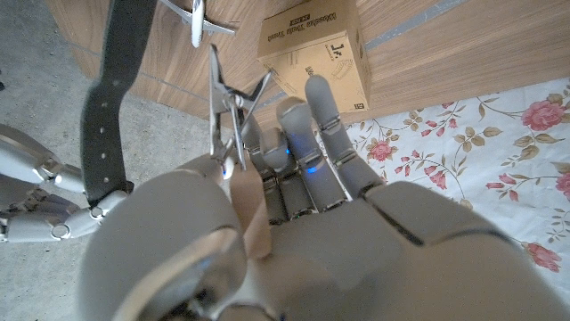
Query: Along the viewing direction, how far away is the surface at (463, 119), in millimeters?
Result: The surface at (463, 119) sits about 438mm away.
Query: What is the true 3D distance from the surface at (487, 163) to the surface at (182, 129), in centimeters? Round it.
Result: The distance is about 96cm.
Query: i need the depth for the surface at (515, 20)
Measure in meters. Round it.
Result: 0.26m from the camera.
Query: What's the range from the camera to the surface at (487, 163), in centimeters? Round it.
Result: I'd estimate 39cm.
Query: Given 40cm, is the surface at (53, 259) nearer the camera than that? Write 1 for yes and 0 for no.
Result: 0
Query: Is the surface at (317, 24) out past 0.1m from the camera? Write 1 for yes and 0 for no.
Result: 1
